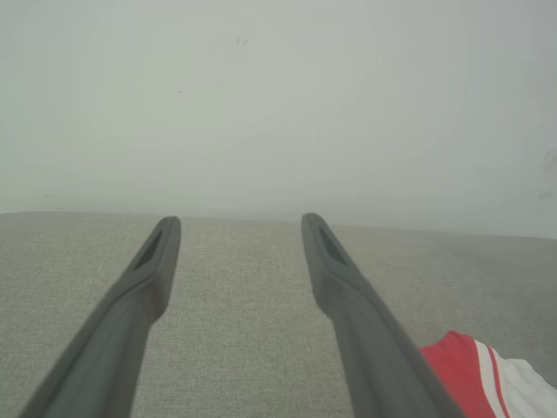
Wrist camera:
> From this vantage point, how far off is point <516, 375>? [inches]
10.2in.
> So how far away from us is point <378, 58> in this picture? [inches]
21.9in.
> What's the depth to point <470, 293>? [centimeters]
38.0cm.
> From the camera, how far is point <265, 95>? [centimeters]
55.4cm.
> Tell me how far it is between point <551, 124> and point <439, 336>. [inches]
25.0in.
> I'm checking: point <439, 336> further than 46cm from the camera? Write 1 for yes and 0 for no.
0
